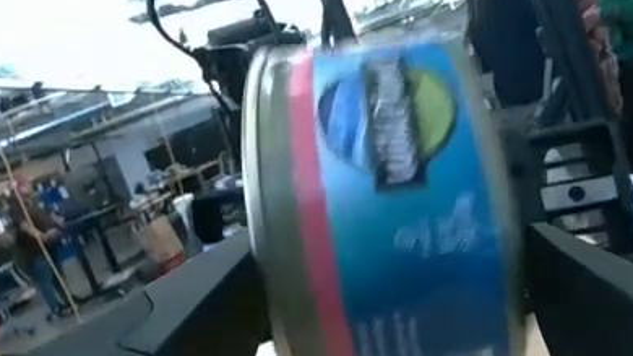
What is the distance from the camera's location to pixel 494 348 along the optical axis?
10.5 centimetres

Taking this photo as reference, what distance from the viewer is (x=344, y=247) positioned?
10.1 centimetres

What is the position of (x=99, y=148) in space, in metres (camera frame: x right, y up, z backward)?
(-2.009, 0.278, -5.063)

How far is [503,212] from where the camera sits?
100mm

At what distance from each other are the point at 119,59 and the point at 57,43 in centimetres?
57.7

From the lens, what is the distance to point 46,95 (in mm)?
5058

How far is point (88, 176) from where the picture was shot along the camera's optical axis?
4.97m

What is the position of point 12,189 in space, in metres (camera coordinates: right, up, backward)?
(-2.597, -0.092, -4.700)

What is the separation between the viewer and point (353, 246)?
0.331 feet

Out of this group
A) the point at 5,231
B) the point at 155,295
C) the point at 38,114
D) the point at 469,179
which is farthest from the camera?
the point at 38,114

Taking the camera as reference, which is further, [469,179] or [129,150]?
[129,150]

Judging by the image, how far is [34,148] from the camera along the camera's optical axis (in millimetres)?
4980

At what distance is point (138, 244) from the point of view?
4892mm

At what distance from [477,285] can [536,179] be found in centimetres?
11.7

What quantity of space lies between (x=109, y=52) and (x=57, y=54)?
1.531 ft

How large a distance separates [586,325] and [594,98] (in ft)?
1.83

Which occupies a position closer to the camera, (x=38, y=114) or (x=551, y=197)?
(x=551, y=197)

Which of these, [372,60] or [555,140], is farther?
[555,140]

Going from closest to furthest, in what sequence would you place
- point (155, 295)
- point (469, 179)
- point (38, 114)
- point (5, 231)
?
point (155, 295) → point (469, 179) → point (5, 231) → point (38, 114)

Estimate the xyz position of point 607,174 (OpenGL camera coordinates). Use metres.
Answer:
(0.120, 0.001, -0.206)

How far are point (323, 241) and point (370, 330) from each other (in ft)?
0.07

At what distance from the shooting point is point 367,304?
0.10 m

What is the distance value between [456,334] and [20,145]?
18.289 feet
